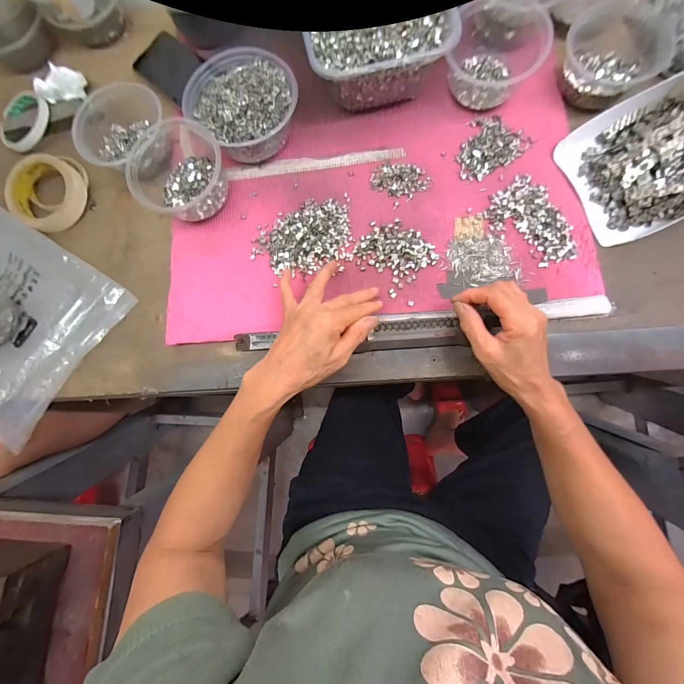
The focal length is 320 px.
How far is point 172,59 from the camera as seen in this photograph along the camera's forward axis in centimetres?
57.3

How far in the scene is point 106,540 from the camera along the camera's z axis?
401mm

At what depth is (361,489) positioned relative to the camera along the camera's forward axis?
503 mm

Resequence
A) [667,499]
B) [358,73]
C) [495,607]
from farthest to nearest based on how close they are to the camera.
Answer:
[667,499] → [358,73] → [495,607]

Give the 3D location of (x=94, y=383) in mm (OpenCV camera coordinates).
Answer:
(-311, 52, 398)

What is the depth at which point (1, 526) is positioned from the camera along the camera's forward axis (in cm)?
40.5

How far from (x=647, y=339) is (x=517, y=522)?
300 mm

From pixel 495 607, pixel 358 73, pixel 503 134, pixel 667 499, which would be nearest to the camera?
pixel 495 607

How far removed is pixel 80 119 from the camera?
39.3 cm

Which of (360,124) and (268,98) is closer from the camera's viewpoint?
(268,98)

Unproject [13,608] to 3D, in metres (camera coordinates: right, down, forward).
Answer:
(-0.352, 0.286, 0.339)

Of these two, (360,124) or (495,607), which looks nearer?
(495,607)

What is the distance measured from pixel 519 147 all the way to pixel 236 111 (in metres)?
0.35

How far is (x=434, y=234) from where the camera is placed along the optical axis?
0.39 m

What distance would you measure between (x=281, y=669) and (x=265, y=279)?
351mm

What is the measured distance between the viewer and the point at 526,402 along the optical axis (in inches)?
12.18

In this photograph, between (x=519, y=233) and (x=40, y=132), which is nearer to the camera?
(x=519, y=233)

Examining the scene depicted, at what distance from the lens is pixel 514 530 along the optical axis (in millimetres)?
459

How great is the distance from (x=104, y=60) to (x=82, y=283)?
1.148 feet

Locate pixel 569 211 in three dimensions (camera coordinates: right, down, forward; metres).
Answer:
(0.279, -0.161, 0.388)

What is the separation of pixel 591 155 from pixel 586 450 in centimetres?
35.3

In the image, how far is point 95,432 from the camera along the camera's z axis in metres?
0.69

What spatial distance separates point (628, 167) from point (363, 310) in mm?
352
